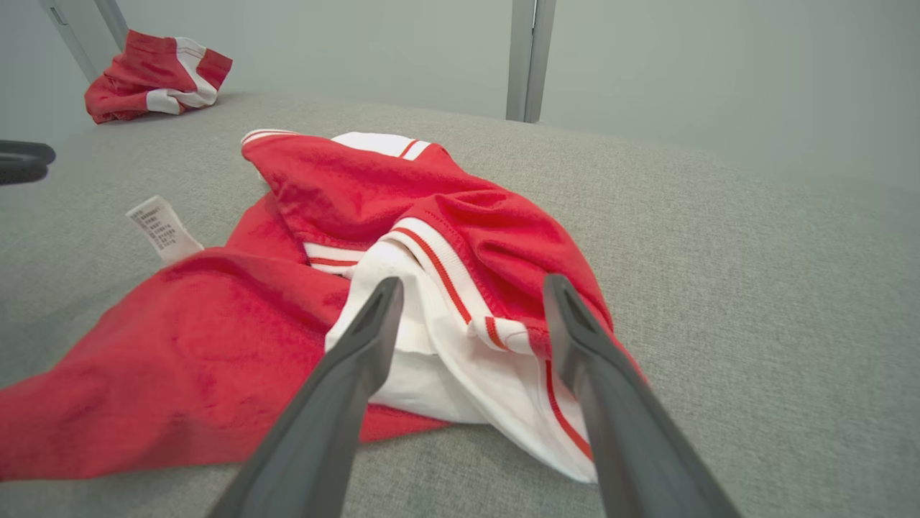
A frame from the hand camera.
The physical width of the red-and-white cloth near x=164, y=76 comes out to 7.9 centimetres.
The red-and-white cloth near x=164, y=76 sits 38.7 centimetres from the camera.
